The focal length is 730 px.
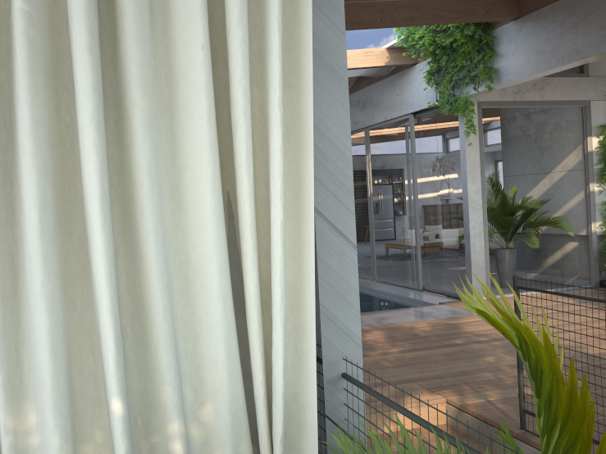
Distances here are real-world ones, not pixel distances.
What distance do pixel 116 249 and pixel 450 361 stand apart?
4636 mm

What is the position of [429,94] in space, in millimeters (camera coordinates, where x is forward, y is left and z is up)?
(10506, -1831, 1921)

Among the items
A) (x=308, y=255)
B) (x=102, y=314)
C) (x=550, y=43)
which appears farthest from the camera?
(x=550, y=43)

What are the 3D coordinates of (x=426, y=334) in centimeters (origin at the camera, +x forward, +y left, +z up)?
(745, -126, -110)

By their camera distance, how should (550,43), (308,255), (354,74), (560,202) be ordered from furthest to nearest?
1. (354,74)
2. (560,202)
3. (550,43)
4. (308,255)

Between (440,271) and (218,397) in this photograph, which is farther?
(440,271)

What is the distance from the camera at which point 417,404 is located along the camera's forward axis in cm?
501

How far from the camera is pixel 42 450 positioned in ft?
6.06

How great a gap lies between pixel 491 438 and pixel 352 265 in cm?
93

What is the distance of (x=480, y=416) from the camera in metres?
4.64

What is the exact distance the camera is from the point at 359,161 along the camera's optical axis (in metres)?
13.3

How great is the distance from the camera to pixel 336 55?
2.32 meters

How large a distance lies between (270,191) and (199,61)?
0.42 metres

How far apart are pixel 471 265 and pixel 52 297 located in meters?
8.37

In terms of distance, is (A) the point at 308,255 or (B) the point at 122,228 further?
(A) the point at 308,255

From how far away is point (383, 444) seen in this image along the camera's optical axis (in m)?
1.44

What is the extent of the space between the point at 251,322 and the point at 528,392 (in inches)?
140

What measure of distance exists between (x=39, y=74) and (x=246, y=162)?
0.59 m

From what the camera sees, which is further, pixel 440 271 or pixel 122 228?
pixel 440 271

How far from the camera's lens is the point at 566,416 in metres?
1.17

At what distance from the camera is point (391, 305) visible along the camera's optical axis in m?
10.3

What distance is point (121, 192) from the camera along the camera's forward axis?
6.68ft

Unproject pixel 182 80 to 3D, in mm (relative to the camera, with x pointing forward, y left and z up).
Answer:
(2046, 340, 413)
